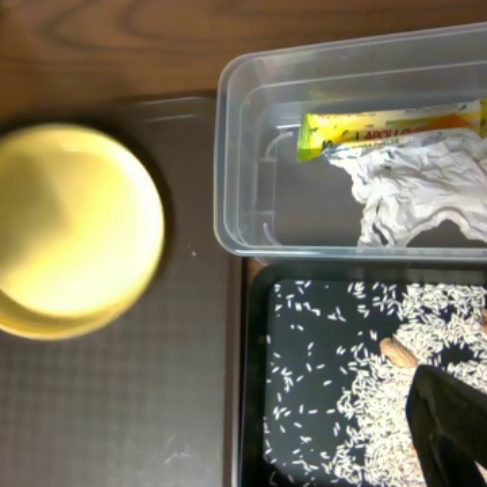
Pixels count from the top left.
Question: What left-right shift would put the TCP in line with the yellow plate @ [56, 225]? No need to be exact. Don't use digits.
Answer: Thirteen centimetres left.

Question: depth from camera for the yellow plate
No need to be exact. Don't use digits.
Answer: Forty-two centimetres.

